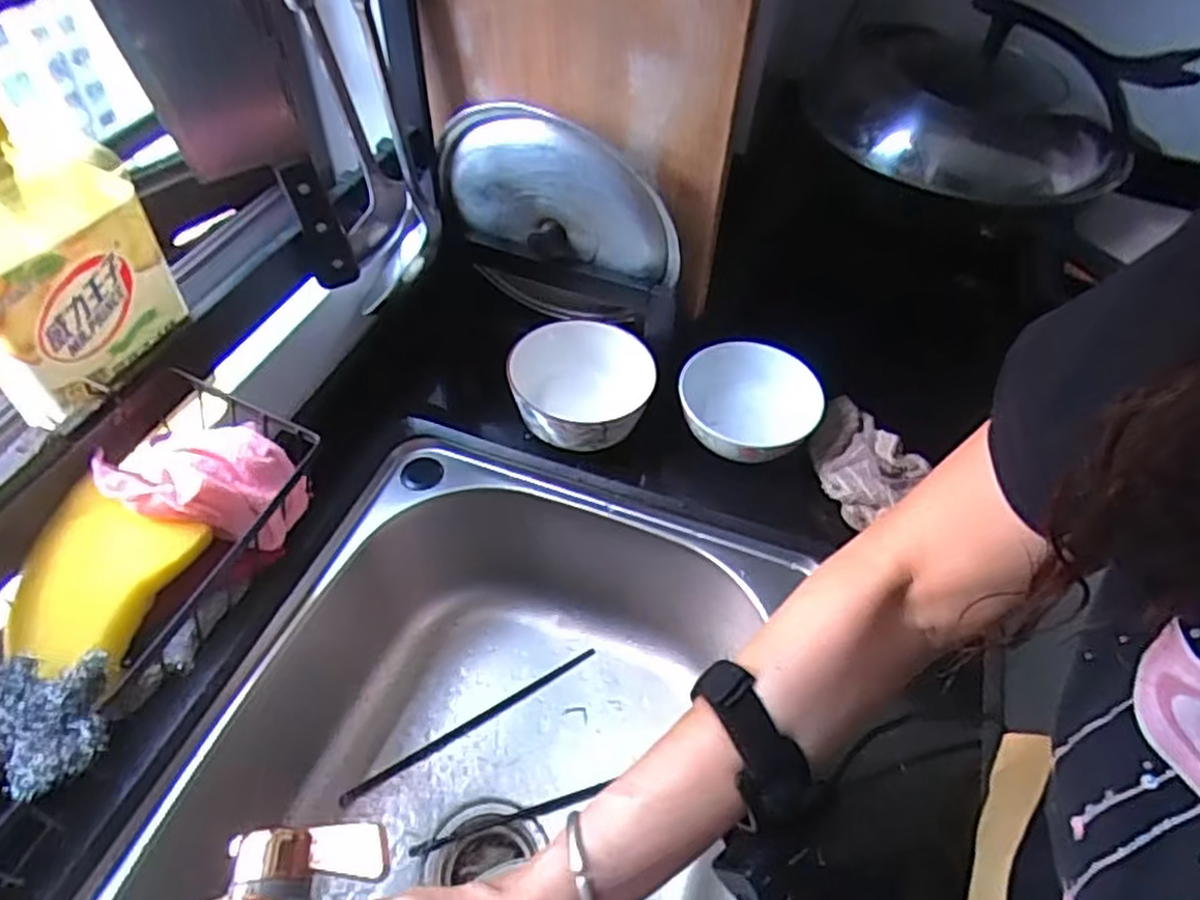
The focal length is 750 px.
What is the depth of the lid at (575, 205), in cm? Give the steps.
Endpoints: (438, 155), (680, 275)
Physical size ~ 23.4 cm
Apparent size = sqrt((680 - 438)**2 + (275 - 155)**2) = 270 px
Distance from the camera = focal length * physical size / apparent size = 750 * 23.4 / 270 = 65.0 cm
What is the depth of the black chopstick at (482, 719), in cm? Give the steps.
Endpoints: (339, 803), (595, 651)
Physical size ~ 28.7 cm
Apparent size = sqrt((595 - 339)**2 + (803 - 651)**2) = 298 px
Distance from the camera = focal length * physical size / apparent size = 750 * 28.7 / 298 = 72.2 cm
